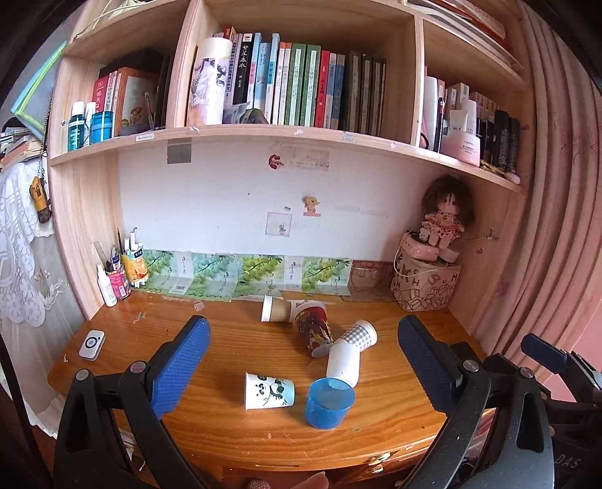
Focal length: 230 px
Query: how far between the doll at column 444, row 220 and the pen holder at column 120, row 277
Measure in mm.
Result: That's roughly 990 millimeters.
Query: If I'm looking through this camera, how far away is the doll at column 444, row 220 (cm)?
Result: It's 58.9 centimeters away.
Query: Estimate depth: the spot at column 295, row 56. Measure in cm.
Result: Depth: 35.2 centimeters.
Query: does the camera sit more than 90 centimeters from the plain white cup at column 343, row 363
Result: No
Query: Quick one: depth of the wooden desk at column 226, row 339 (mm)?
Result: Its depth is about 506 millimeters.
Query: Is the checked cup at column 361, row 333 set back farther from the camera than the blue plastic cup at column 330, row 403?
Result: Yes
